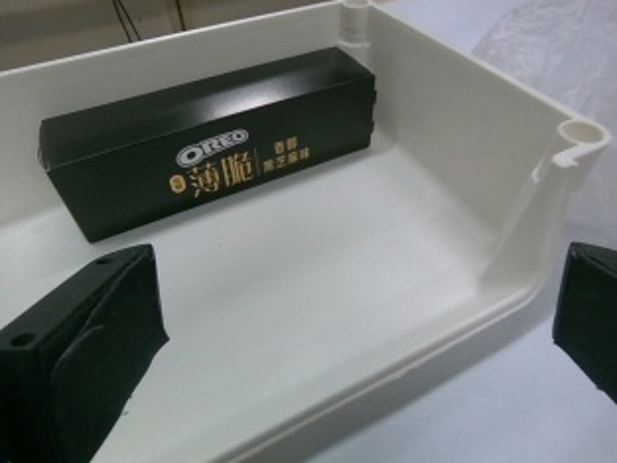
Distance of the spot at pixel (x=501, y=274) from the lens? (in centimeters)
Close to 20.4 centimeters.
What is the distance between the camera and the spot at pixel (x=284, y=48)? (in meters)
Close to 0.277 meters.
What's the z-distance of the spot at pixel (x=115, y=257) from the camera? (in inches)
I'd say 3.3 inches.
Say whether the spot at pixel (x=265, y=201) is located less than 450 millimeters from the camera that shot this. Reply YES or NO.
YES
